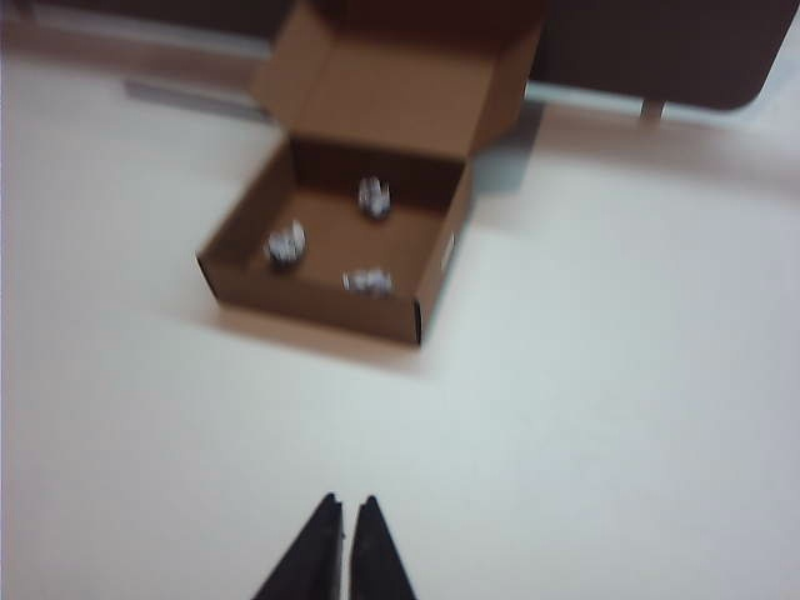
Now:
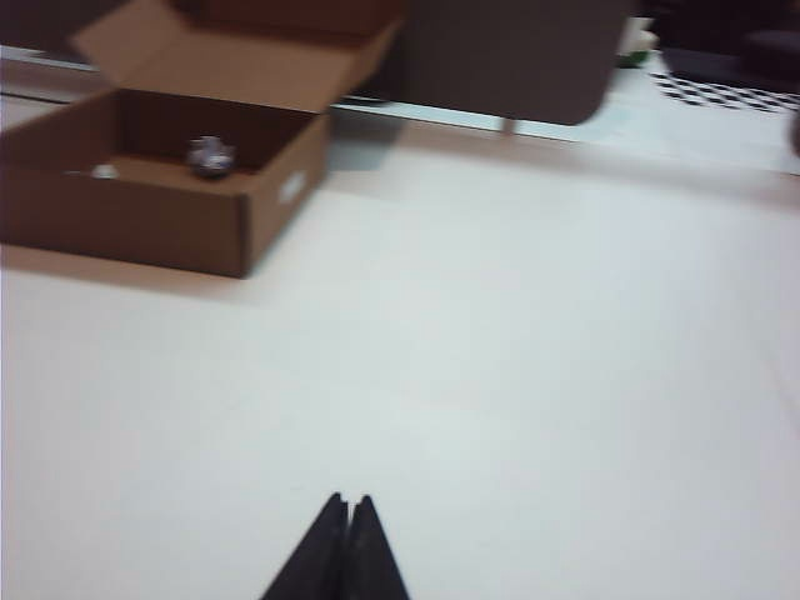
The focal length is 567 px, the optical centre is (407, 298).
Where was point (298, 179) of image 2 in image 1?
[453, 236]
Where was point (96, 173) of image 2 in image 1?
[284, 217]
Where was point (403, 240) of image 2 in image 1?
[545, 291]
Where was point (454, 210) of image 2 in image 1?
[592, 246]
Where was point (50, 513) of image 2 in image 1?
hidden
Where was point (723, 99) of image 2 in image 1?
out of view
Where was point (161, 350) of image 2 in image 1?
[369, 425]
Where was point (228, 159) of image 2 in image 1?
[387, 198]
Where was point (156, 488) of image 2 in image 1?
hidden
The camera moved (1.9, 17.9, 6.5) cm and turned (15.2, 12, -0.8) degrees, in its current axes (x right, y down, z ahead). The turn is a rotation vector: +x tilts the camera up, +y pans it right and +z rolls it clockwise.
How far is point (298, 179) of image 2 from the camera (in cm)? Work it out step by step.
Match in image 1: (453, 236)
Lens distortion: small
Without the rotation = (453, 236) rotated by (-15.2, -12, 0.8) degrees = (333, 388)
Parallax in y = 388 - 179 = 209 px
Pixels from centre = 388 - 298 = 90 px
Depth = (focal length * move down - pixels from centre * move ahead) / parallax = (567 * 17.9 - 90 * 6.5) / 209 = (10149.3 - 585) / 209 = 9564.3 / 209 = 45.8 cm
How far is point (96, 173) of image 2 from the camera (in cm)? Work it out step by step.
Match in image 1: (284, 217)
Lens distortion: small
Without the rotation = (284, 217) rotated by (-15.2, -12, 0.8) degrees = (152, 366)
Parallax in y = 366 - 173 = 193 px
Pixels from centre = 366 - 298 = 68 px
Depth = (focal length * move down - pixels from centre * move ahead) / parallax = (567 * 17.9 - 68 * 6.5) / 193 = (10149.3 - 442) / 193 = 9707.3 / 193 = 50.3 cm
